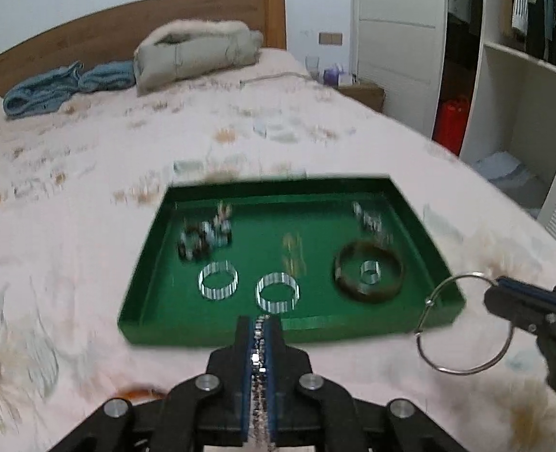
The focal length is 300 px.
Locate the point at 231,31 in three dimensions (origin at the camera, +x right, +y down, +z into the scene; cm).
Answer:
(-18.4, -85.2, 108.0)

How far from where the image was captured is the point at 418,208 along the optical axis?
370 millimetres

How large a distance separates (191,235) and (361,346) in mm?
212

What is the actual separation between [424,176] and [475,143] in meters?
1.064

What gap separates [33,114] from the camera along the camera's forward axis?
0.919m

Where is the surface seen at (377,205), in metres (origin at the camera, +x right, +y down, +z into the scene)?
(0.134, -0.029, 0.384)

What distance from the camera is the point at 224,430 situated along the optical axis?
5.7 centimetres

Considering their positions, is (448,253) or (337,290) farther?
(448,253)

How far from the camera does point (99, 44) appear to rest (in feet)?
3.769

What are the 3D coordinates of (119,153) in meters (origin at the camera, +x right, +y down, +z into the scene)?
(-0.333, -0.159, 0.555)

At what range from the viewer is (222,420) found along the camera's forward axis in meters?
0.060

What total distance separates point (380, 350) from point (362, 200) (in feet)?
0.722

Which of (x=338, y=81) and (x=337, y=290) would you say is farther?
(x=338, y=81)

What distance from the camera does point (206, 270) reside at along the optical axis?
0.292 m

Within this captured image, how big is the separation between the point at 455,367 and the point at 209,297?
0.234 m

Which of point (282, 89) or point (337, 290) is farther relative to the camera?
point (282, 89)

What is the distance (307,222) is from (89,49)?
1606 millimetres

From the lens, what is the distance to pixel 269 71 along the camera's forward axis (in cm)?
111.4

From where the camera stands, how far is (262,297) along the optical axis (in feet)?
0.877

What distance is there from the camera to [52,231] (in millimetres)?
345

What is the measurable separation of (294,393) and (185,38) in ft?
4.458

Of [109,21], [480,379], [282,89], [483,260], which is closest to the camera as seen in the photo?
[480,379]

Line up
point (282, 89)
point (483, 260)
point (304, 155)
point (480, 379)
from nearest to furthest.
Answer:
point (480, 379) → point (483, 260) → point (304, 155) → point (282, 89)
